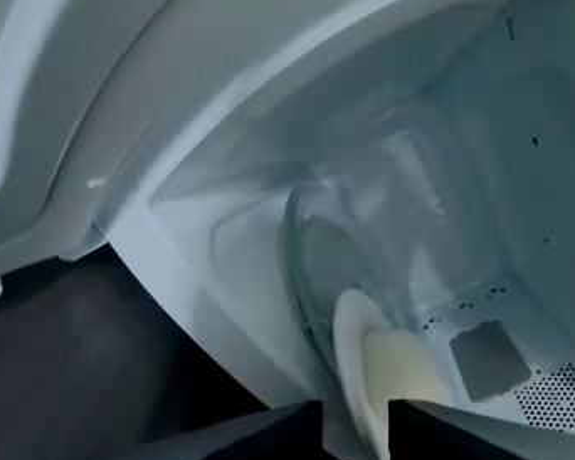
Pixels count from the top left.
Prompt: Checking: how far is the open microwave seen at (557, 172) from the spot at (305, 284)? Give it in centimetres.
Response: About 20 centimetres

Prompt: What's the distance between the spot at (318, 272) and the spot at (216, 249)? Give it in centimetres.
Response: About 9 centimetres

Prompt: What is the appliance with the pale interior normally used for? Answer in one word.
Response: Heating

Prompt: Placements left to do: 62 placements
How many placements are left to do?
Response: 62 placements

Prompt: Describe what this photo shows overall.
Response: The camera looks down into the pale interior of what appears to be an open microwave, with a clear round glass plate inside. A pale rounded object is near the dark gripper tips at the bottom. A dark surface shows at the lower left.

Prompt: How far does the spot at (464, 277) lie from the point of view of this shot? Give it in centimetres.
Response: About 31 centimetres

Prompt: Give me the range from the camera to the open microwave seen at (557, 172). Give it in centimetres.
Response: About 12 centimetres

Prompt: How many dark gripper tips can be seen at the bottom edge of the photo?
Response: Two gripper tips

